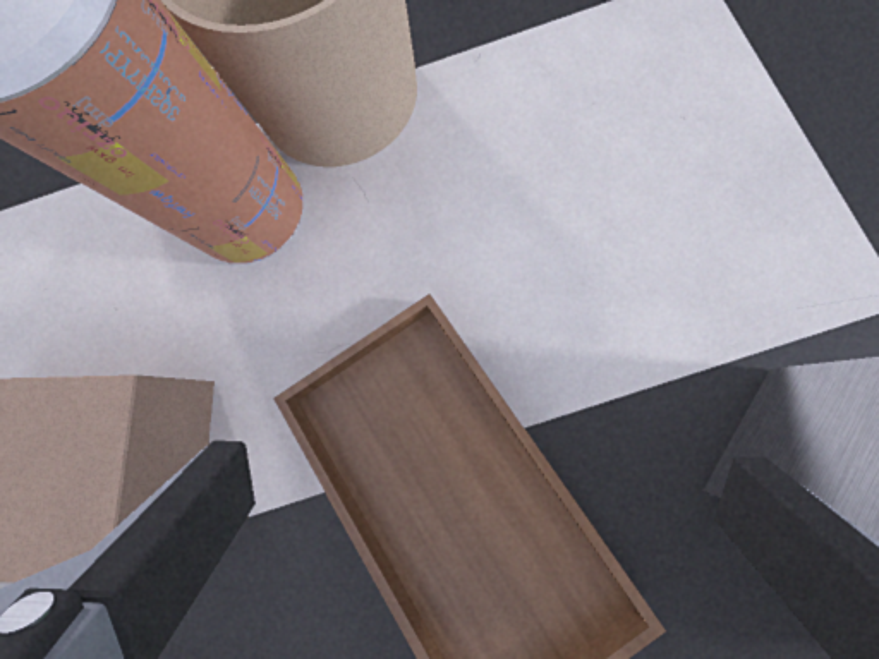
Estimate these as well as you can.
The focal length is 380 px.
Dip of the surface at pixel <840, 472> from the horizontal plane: 90 deg
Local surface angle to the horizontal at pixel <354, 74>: 89 deg
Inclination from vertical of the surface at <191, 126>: 0 deg
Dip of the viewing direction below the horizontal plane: 78 deg
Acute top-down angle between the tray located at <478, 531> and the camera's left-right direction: 56 deg
